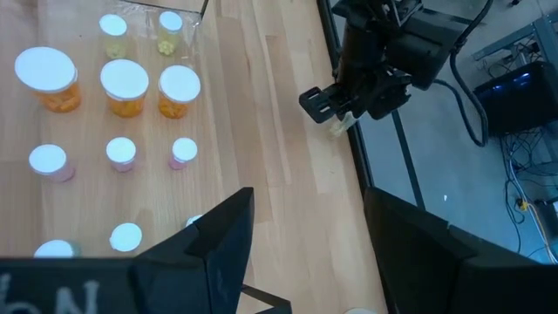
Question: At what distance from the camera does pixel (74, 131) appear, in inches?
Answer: 12.6

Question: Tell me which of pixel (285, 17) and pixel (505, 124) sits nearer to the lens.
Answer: pixel (285, 17)

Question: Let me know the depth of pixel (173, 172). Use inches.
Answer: 14.1

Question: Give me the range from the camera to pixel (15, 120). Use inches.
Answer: 13.1

